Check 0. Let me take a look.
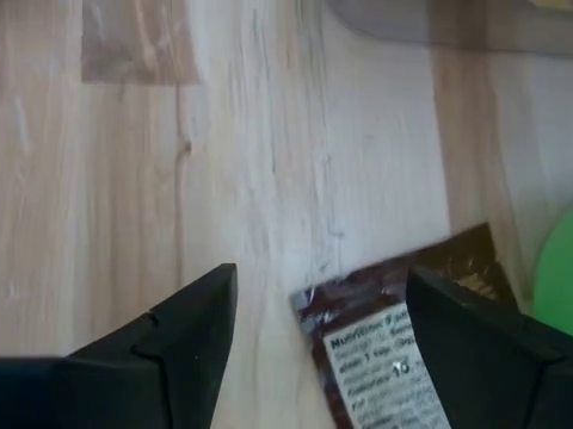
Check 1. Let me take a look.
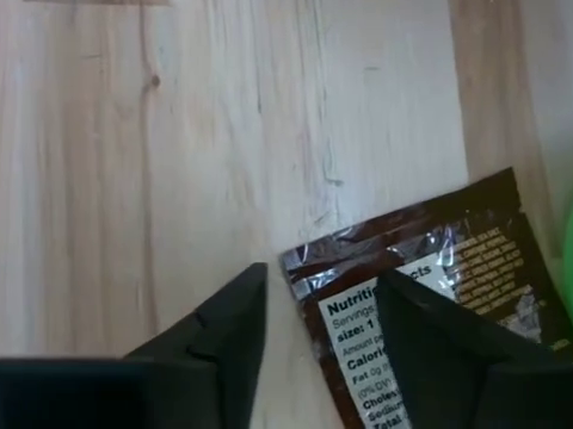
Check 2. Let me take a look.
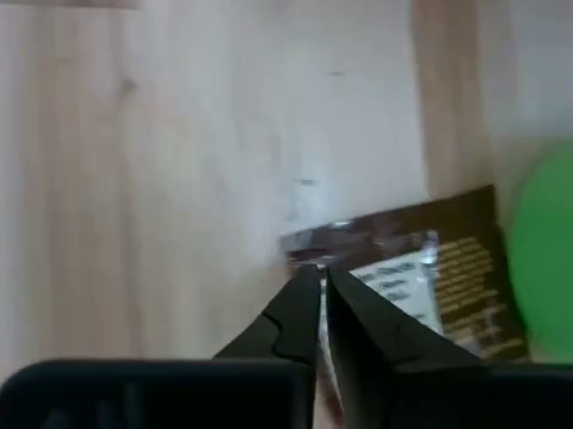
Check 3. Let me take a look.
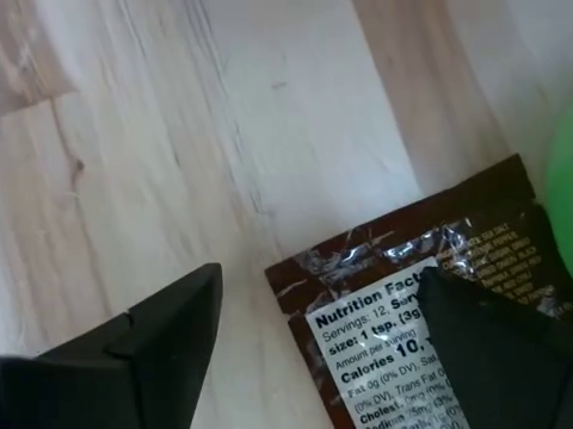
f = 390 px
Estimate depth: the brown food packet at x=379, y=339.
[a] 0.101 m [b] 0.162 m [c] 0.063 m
a
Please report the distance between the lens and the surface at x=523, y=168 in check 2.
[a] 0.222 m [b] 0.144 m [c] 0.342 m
b
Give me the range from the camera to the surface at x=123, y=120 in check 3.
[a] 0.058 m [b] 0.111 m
b
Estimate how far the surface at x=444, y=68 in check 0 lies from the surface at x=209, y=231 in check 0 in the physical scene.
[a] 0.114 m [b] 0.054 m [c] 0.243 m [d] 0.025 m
a
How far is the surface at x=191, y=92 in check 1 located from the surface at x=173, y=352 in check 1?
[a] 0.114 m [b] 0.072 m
b
